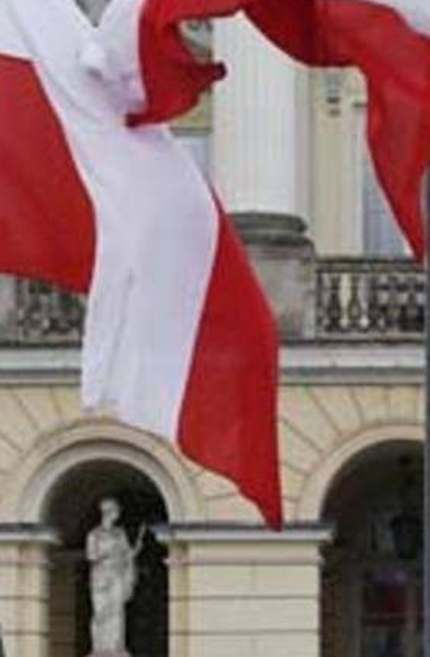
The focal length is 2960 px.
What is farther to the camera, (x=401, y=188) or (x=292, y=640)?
(x=292, y=640)

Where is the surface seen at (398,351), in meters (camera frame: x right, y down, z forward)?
(2.23, 0.28, 36.00)

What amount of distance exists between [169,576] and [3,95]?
70.5ft

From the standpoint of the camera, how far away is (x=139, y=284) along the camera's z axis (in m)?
16.2

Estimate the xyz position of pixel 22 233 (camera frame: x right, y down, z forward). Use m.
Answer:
(-1.06, -0.52, 16.37)

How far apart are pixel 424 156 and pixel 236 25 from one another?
2156 centimetres

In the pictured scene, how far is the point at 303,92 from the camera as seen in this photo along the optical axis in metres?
40.4

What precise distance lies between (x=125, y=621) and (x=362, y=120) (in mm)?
7880

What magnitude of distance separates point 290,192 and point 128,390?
70.2 feet

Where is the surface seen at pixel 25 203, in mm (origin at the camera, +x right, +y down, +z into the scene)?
(-1048, -689, 16403)

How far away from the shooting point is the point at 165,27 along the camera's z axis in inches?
640

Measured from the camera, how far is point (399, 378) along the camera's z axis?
119 feet

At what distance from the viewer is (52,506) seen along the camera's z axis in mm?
37177

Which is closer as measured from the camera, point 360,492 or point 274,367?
point 274,367

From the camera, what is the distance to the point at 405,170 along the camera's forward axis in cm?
1607

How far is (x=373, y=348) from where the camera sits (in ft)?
118

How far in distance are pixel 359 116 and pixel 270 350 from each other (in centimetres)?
2501

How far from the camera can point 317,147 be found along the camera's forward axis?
41100 mm

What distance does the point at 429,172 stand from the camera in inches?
683

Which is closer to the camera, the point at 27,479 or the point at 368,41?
the point at 368,41

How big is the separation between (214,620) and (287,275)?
4.32 meters
